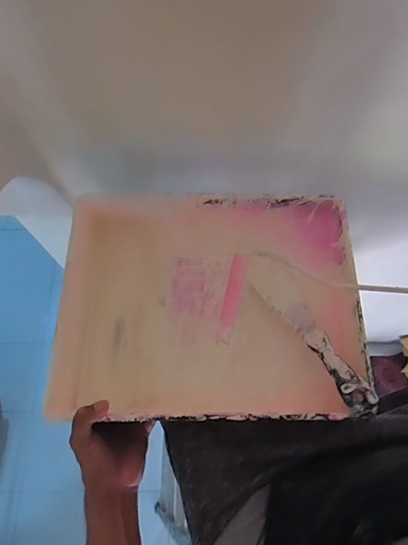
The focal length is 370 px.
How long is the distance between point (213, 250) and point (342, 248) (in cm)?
16.9

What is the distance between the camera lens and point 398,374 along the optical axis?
5.010 feet

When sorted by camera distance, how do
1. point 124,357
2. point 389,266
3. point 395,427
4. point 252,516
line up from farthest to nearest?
1. point 389,266
2. point 124,357
3. point 395,427
4. point 252,516

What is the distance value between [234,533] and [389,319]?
1.372 meters

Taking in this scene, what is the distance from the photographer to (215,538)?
36.6cm

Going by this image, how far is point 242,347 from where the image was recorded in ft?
1.486

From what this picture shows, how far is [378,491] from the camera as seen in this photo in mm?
341

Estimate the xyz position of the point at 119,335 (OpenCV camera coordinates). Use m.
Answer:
(-0.116, 0.086, 0.506)

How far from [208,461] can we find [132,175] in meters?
0.416

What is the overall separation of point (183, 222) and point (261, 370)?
0.226m

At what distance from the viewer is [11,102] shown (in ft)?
1.490

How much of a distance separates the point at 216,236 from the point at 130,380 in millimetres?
222

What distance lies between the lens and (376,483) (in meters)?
0.345

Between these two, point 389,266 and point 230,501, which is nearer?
point 230,501

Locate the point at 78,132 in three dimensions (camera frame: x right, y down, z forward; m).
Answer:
(-0.175, -0.196, 0.518)

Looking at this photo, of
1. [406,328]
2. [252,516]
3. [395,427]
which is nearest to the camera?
[252,516]

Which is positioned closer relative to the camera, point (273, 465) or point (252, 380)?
point (273, 465)

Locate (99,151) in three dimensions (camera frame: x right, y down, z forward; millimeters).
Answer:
(-154, -178, 545)

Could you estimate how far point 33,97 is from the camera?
46.5 centimetres

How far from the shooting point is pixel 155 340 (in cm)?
48.4

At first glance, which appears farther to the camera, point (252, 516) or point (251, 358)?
point (251, 358)

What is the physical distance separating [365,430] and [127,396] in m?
0.278

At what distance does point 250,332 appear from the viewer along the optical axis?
0.455m
